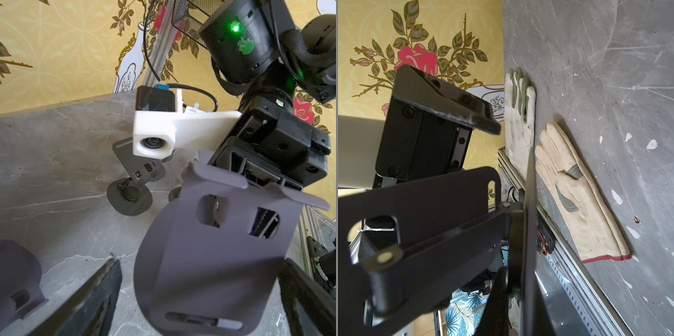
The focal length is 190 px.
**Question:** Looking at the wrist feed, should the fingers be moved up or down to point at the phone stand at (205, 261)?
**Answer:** up

